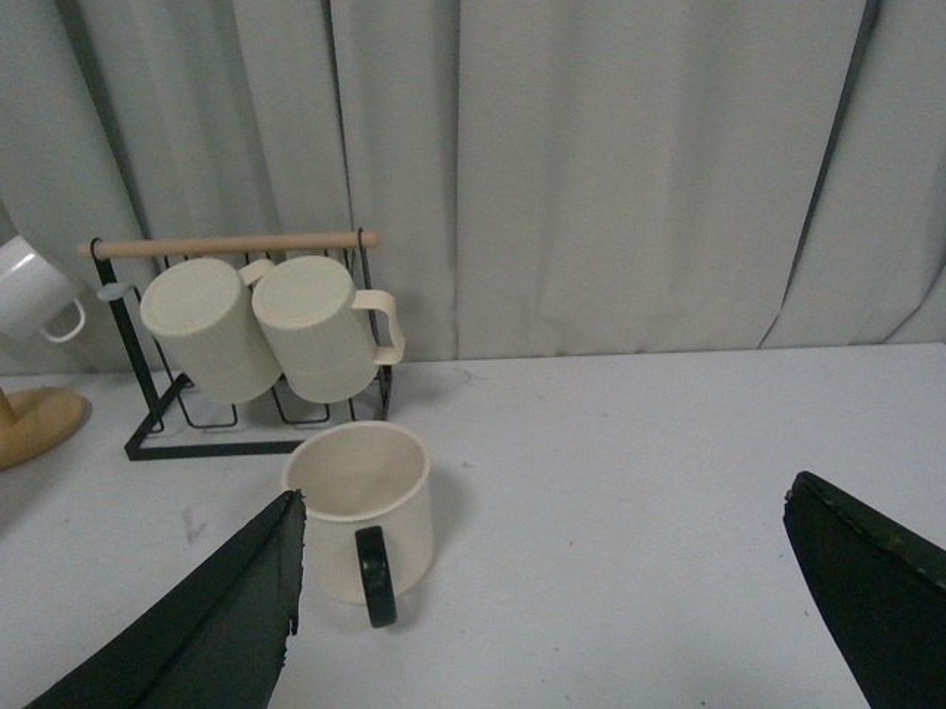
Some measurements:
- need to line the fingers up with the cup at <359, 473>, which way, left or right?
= left
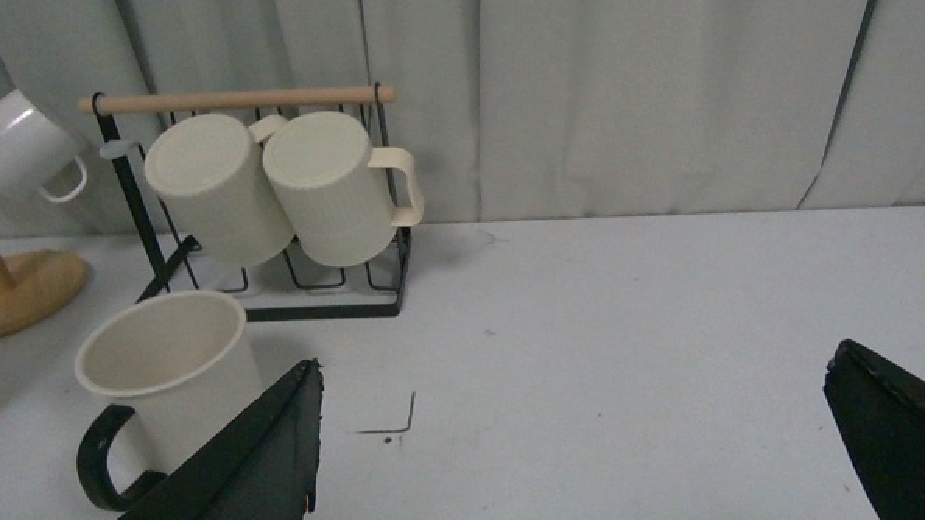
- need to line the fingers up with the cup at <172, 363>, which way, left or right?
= left
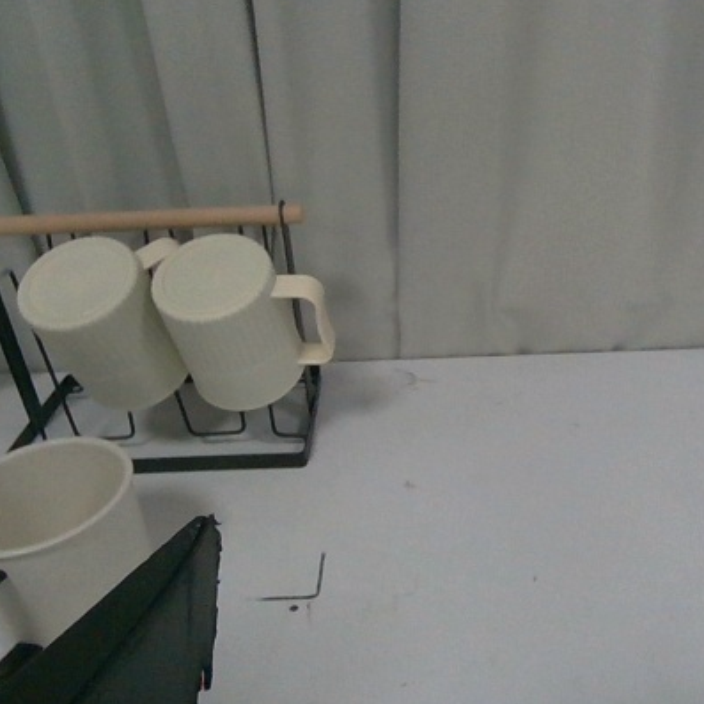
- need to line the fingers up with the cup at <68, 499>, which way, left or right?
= left
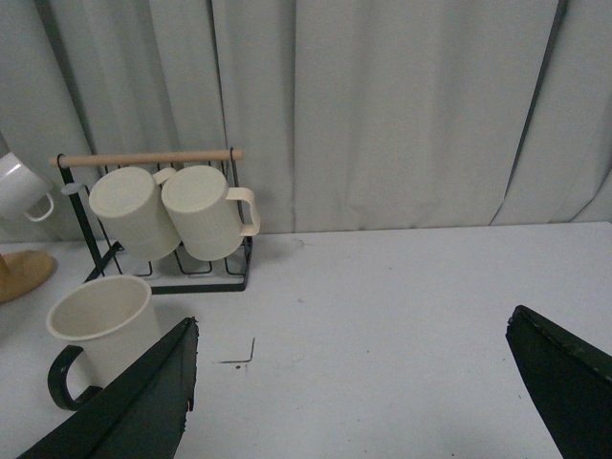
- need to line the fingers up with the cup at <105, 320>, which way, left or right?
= left
